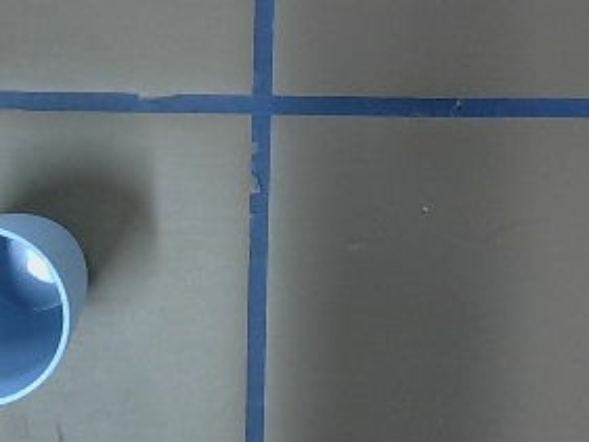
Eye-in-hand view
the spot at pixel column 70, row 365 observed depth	52.2 cm
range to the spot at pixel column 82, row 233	51.1 cm
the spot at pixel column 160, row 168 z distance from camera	50.6 cm
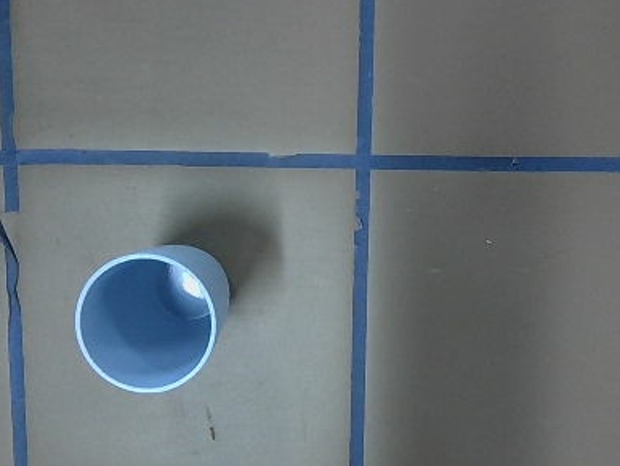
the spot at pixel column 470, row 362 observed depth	51.5 cm
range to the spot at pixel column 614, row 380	50.9 cm
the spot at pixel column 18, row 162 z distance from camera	51.7 cm
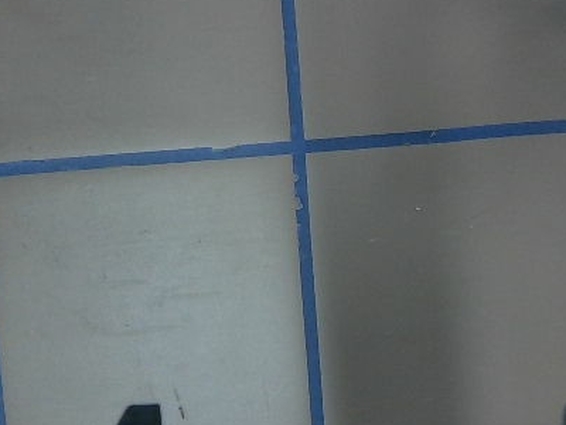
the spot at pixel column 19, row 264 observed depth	50.1 cm
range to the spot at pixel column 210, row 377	50.7 cm
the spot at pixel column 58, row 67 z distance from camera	48.5 cm
